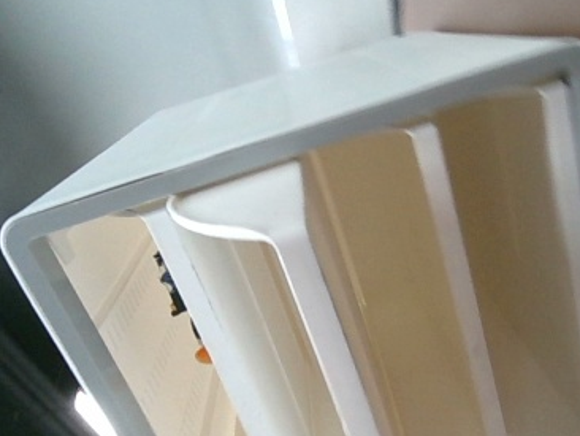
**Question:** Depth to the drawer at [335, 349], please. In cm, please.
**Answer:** 23.7 cm

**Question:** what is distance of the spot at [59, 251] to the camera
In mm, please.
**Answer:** 322 mm

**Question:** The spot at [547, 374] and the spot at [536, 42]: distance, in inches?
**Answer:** 9.8 in

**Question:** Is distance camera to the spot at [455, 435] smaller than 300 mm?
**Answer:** No

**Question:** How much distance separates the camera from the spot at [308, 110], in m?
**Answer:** 0.332 m

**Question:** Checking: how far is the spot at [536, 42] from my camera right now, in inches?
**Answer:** 12.0 in

